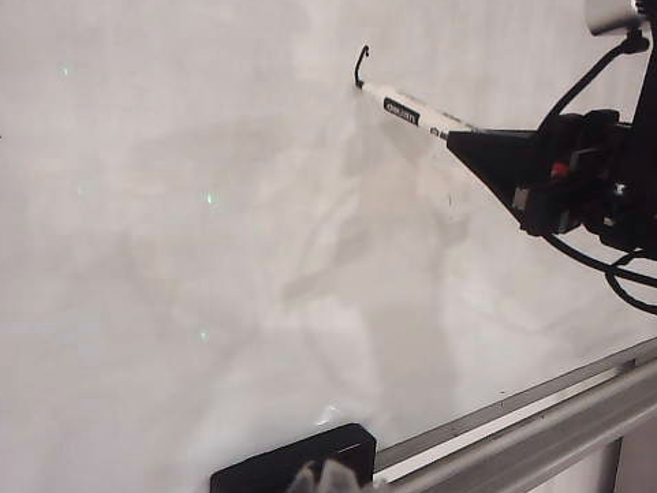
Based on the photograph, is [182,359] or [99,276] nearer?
[99,276]

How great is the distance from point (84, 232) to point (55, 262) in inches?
0.80

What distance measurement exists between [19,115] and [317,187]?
0.574 ft

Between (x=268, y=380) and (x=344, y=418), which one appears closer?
(x=268, y=380)

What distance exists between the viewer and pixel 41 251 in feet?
1.064

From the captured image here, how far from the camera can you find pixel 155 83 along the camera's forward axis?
1.094 feet

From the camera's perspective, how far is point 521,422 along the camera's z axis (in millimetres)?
635

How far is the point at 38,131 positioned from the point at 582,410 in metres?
0.600

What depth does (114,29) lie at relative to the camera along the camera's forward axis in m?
0.315

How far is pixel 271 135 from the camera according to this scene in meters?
0.380

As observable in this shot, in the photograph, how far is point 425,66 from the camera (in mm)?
437

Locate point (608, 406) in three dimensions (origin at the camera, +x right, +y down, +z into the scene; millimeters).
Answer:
(313, 179, 675)

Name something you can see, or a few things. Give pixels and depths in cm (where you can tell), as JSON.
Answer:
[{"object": "whiteboard tray", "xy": [567, 430], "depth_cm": 62.5}, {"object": "black eraser block", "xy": [287, 484]}]

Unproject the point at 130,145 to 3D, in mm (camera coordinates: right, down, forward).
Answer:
(-103, -53, 335)

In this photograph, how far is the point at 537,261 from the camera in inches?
22.78

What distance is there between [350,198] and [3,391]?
232 millimetres

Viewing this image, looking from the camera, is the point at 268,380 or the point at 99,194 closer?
the point at 99,194

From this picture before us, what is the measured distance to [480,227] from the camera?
0.516 metres
